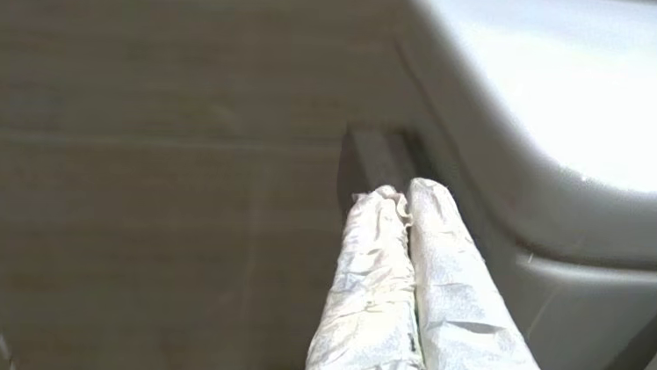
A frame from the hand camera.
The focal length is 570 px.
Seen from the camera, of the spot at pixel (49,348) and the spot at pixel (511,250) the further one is the spot at pixel (49,348).
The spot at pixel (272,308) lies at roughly 21.7 inches from the camera.
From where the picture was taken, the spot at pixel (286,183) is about 18.2 inches away.
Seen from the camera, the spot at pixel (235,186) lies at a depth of 18.0 inches.
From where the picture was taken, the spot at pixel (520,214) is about 6.4 inches away.
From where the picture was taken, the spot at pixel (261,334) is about 22.5 inches away.
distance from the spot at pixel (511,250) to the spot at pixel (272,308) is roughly 16.2 inches
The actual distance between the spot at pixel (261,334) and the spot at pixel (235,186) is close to 7.4 inches.
